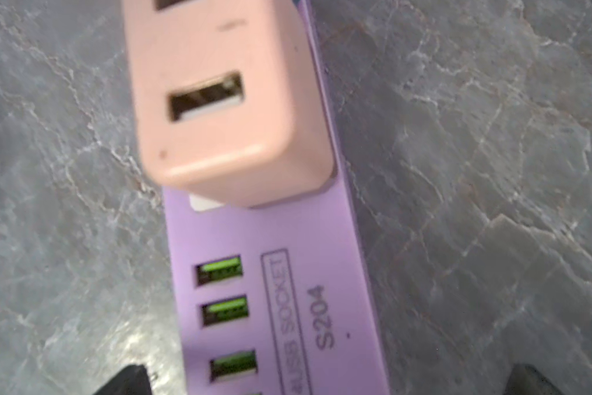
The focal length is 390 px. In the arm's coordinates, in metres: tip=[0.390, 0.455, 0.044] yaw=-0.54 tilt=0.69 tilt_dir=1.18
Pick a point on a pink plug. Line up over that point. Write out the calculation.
Pink plug: at (213, 69)
Going straight down, the gripper lands at: (321, 388)
Gap right in the picture ≈ -0.011 m
Gap up in the picture ≈ 0.057 m
Picture right, in the arm's axes = (cos(yaw), sin(yaw)) = (cos(-0.54), sin(-0.54)) = (0.858, -0.514)
Picture up, in the arm's axes = (-sin(yaw), cos(yaw)) = (0.514, 0.858)
Move = gap right × picture right + gap up × picture up = -0.011 × (0.858, -0.514) + 0.057 × (0.514, 0.858) = (0.020, 0.055) m
Target = tip + move = (0.390, 0.455) + (0.020, 0.055) = (0.410, 0.510) m
Length of the move = √(0.020² + 0.055²) = 0.059 m
Lined up before the move (within 0.02 m)? 0.059 ≥ 0.02, so no
